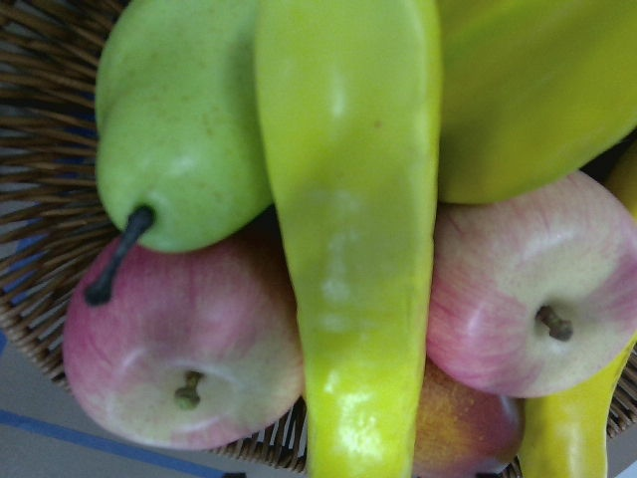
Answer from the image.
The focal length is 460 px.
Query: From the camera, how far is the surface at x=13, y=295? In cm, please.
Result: 16 centimeters
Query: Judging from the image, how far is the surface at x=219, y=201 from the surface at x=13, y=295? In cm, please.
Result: 11 centimeters
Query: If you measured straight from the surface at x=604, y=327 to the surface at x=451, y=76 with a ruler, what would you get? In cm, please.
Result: 10 centimeters
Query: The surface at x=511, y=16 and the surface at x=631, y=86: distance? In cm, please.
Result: 3 centimeters
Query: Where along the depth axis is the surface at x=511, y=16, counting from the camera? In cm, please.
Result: 9 centimeters
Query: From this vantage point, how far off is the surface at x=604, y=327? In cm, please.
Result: 14 centimeters
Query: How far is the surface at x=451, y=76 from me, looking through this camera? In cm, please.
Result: 10 centimeters
